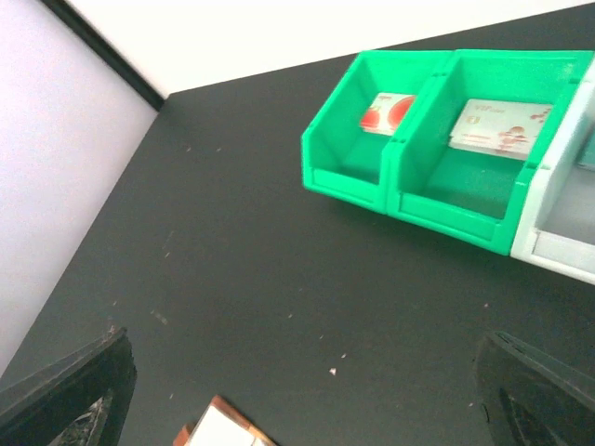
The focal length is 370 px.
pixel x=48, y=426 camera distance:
6.4 cm
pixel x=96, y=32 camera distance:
75.8 cm
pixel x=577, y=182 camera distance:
32.7 cm
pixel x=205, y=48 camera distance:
71.1 cm
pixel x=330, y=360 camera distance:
36.2 cm
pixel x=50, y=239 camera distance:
73.5 cm
